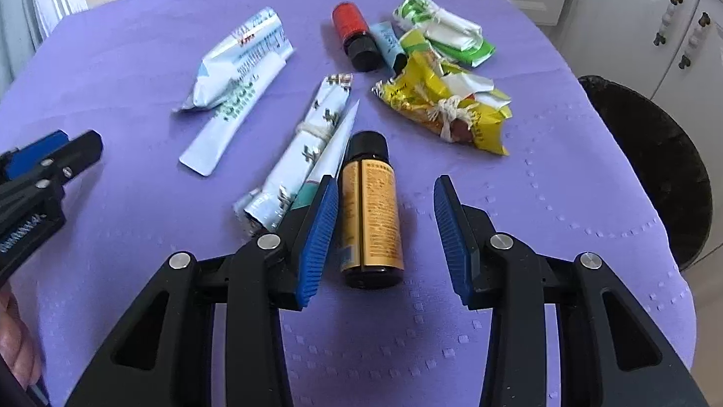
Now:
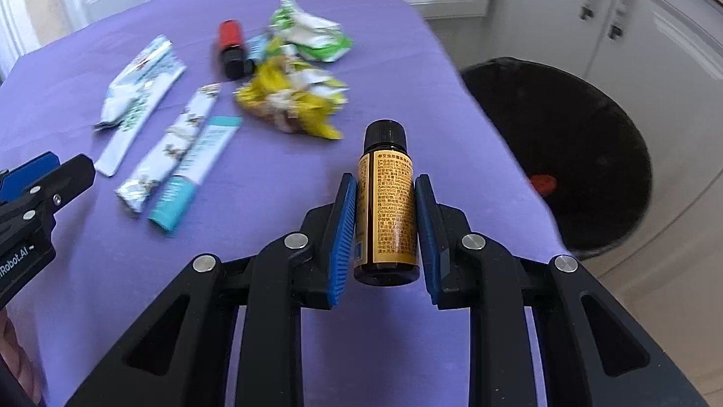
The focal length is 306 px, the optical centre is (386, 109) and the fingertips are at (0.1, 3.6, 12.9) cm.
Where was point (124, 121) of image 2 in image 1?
[223, 106]
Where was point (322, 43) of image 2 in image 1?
[469, 46]
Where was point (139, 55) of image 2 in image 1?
[240, 29]
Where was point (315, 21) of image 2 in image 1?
[457, 20]
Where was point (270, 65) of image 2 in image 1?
[420, 63]
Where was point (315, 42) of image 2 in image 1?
[462, 43]
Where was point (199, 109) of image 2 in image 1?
[331, 104]
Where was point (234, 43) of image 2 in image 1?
[361, 30]
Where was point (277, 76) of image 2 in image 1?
[431, 76]
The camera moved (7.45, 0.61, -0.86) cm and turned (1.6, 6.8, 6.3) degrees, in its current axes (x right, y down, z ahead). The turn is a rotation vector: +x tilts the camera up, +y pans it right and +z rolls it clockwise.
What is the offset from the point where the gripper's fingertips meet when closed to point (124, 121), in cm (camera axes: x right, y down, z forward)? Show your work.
In image 1: (223, 106)
Lens distortion: too large to triangulate
Depth by eye ≈ 16.1 cm
Right of the camera ≈ -19.1 cm
Down from the camera ≈ 0.9 cm
From the fingertips = (right, down, depth) − fingertips = (-19.1, 0.9, 16.1) − (0.1, 3.6, 12.9) = (-19.2, -2.7, 3.2) cm
Between the fingers? no
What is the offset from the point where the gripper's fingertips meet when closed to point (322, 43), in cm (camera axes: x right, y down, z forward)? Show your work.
In image 1: (469, 46)
Lens distortion: small
Corrected for the turn = (469, 46) rotated by (-1.6, -6.8, -6.3) degrees = (424, 50)
Shift in x = 424 − 322 = 102 px
Pixels from centre = 424 − 386 = 38 px
Depth = (focal length × move right − pixels from centre × move ahead) ÷ shift = (306 × 7.45 − 38 × (-0.86)) ÷ 102 = (2279.7 − (-32.68)) ÷ 102 = 2312.38 ÷ 102 = 22.7 cm
Right of the camera ≈ -4.9 cm
Down from the camera ≈ -5.0 cm
From the fingertips = (right, down, depth) − fingertips = (-4.9, -5.0, 22.7) − (0.1, 3.6, 12.9) = (-5.0, -8.6, 9.8) cm
Between the fingers? no
